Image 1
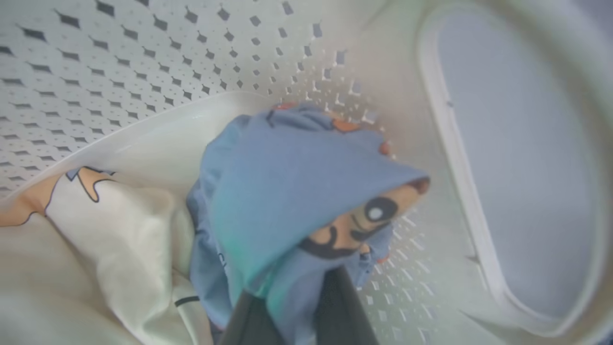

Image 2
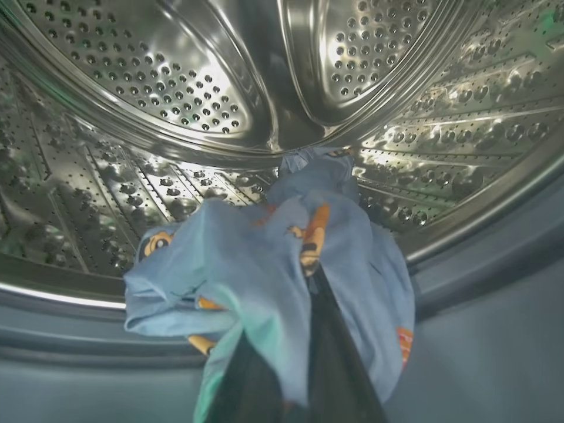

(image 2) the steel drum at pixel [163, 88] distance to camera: 14 inches.
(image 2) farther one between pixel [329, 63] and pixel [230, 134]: Pixel [230, 134].
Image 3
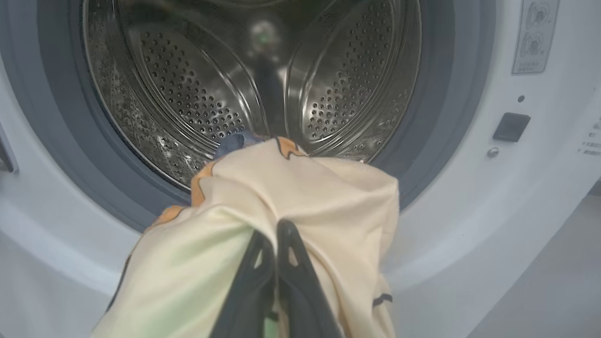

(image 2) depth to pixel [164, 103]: 14 inches.
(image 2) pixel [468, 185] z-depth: 9 inches.
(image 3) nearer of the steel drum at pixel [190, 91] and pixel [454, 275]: Pixel [454, 275].
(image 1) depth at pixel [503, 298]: 8 inches.
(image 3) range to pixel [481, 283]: 12 inches.
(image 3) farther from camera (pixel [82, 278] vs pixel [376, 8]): Pixel [376, 8].
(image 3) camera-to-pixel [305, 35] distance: 20 inches.
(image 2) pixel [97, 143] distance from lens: 13 inches.
